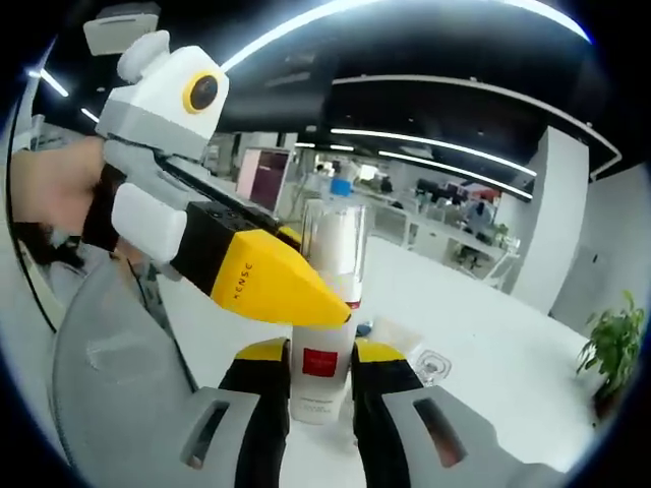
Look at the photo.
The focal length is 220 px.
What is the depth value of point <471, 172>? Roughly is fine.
Roughly 4.05 m.
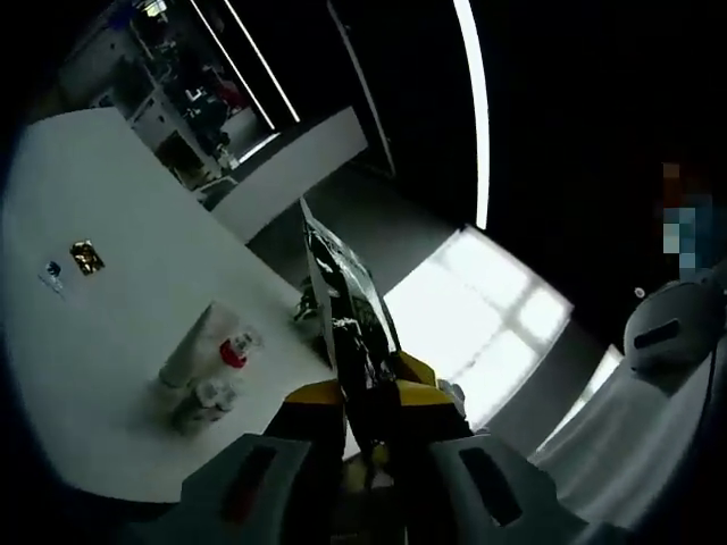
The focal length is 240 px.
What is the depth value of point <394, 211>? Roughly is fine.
Roughly 3.27 m.
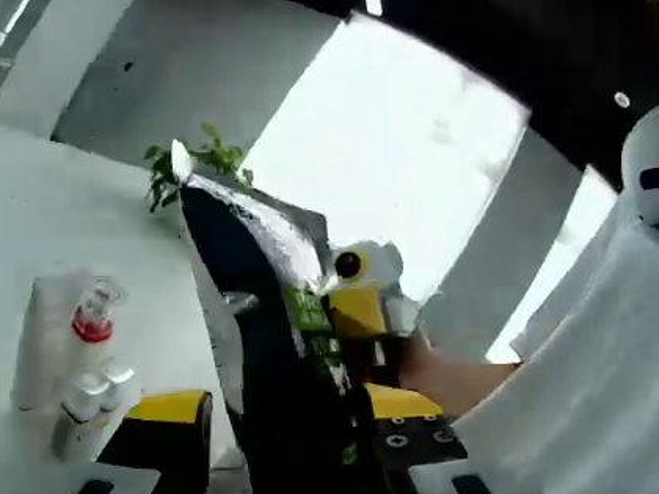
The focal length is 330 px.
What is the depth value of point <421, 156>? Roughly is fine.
Roughly 2.41 m.
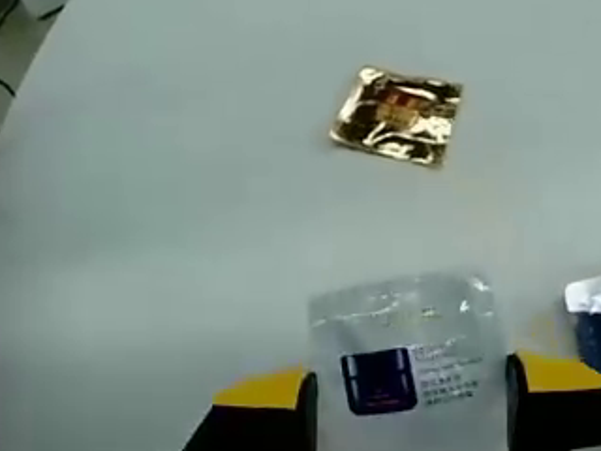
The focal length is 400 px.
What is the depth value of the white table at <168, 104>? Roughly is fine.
Roughly 0.26 m.
